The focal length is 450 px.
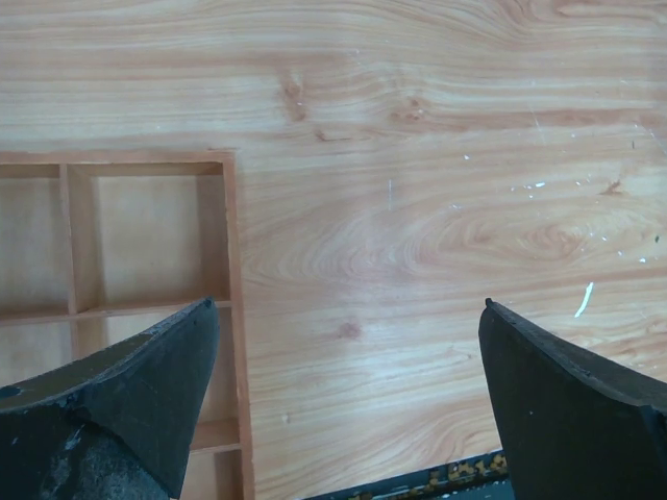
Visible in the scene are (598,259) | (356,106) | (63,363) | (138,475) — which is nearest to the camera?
(138,475)

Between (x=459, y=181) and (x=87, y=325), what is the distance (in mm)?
272

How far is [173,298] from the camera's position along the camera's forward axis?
0.30m

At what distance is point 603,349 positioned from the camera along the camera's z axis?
0.38 metres

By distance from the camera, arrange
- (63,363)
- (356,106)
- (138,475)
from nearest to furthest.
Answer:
(138,475) → (63,363) → (356,106)

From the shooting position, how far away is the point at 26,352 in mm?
280

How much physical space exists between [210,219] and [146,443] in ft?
0.73

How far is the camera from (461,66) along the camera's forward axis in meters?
0.35

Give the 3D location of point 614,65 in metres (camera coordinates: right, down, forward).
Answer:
(0.246, -0.162, 0.382)

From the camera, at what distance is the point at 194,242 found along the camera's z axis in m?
0.30

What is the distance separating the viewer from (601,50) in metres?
0.38

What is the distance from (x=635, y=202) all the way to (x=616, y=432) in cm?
39.3

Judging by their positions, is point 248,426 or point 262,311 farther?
point 262,311

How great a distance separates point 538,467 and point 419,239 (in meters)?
0.25

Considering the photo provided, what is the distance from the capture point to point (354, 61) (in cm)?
33.0

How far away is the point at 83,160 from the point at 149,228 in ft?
0.19

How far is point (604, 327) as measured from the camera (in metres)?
0.38

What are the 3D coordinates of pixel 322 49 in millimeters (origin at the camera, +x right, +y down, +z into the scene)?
(-8, -144, 324)

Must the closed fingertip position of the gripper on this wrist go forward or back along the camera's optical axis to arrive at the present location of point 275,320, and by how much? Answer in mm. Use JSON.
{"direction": "forward", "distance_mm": 167}

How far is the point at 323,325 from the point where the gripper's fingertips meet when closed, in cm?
17.8

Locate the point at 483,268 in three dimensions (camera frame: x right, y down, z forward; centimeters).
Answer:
(11.9, 1.4, 35.3)

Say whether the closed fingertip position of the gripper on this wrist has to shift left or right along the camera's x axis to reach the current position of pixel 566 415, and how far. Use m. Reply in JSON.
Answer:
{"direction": "right", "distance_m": 0.041}

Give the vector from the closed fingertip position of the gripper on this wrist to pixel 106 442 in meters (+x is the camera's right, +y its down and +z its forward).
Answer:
(-0.045, 0.015, -0.068)

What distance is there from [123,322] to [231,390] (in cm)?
8.2

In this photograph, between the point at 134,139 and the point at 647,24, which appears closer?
the point at 134,139

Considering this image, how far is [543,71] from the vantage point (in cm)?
36.6

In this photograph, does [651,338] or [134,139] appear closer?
[134,139]
